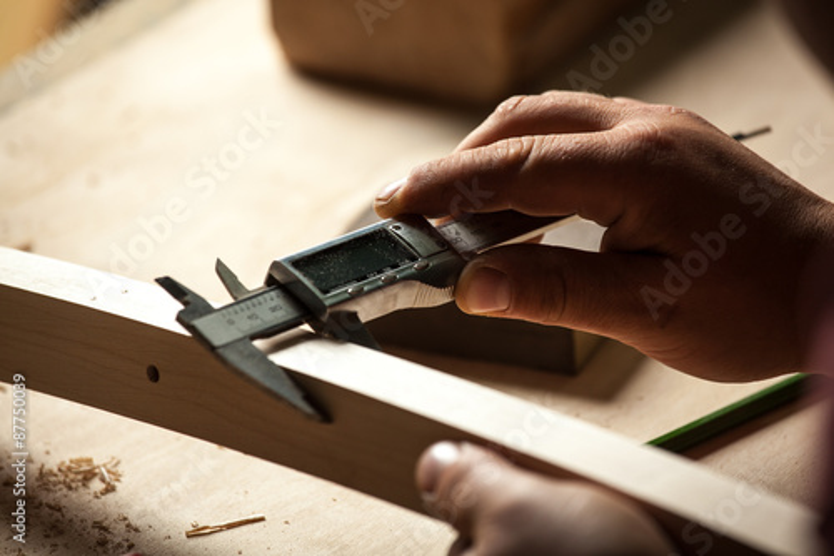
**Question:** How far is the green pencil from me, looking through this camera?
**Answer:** 68.5 cm

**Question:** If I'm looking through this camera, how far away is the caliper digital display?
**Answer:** 61.5 cm

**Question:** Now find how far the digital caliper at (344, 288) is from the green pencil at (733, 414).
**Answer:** 19.3 cm

